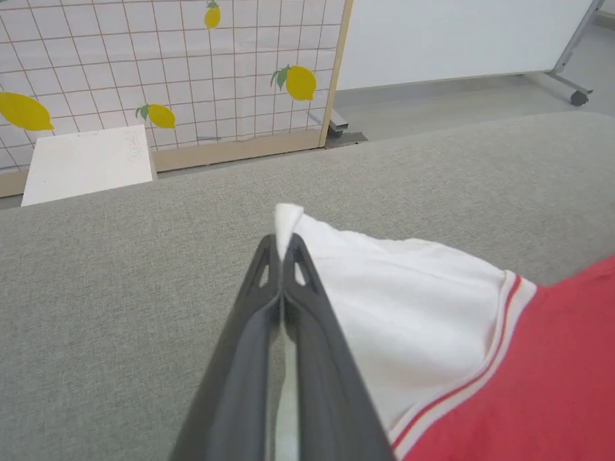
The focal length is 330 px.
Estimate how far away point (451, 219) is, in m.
0.263
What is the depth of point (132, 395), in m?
0.162
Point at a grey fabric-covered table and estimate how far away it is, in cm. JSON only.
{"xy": [45, 314], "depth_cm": 19.1}
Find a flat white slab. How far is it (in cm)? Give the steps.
Location: (87, 164)
Edge pixels: (29, 172), (148, 149)
Apparent size = √((148 - 29)² + (172 - 149)²) = 121 px
Physical size ≈ 22.4 cm
Distance from the camera = focal length · physical size / apparent size = 330 · 22.4 / 121 = 61.1 cm
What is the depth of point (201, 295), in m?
0.204
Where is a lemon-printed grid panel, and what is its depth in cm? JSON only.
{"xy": [77, 66], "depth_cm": 58.8}
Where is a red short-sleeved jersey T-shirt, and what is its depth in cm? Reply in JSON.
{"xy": [579, 367], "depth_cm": 17.4}
